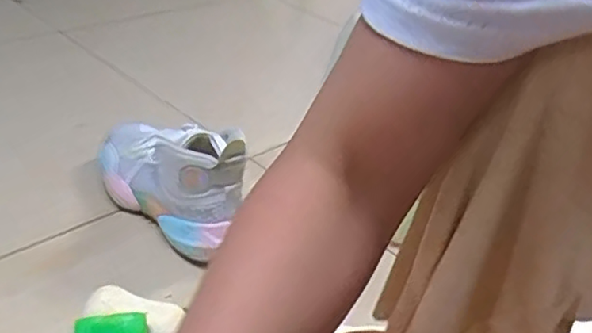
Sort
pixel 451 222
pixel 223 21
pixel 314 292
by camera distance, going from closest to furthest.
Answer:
1. pixel 314 292
2. pixel 451 222
3. pixel 223 21

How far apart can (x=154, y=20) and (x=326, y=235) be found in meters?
1.23

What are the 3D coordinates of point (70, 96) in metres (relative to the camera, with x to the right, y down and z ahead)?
(-0.517, -0.161, 1.341)

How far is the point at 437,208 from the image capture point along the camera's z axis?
32.9 centimetres

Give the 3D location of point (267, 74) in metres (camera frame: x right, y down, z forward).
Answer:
(-0.095, -0.307, 1.974)

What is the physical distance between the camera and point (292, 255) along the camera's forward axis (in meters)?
0.28

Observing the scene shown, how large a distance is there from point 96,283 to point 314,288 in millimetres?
462

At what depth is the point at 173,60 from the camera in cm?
155.5

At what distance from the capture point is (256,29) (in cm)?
181.4

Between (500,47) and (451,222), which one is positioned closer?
(500,47)

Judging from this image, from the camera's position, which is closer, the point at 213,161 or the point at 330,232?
the point at 330,232

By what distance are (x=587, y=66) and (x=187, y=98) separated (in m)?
1.51

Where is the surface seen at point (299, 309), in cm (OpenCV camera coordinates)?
(0.1, 6.6, 27.4)

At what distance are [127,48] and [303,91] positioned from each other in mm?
895

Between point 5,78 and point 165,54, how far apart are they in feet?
1.33

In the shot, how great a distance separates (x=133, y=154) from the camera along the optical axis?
0.79m

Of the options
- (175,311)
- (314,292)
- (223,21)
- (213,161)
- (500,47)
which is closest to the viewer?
(500,47)

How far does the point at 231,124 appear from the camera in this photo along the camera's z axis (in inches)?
76.43

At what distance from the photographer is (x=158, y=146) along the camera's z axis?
0.70m

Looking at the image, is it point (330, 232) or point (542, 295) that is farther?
point (542, 295)

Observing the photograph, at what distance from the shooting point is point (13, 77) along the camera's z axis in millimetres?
1249

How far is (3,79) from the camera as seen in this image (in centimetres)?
124.1

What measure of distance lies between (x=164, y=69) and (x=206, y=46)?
0.16m
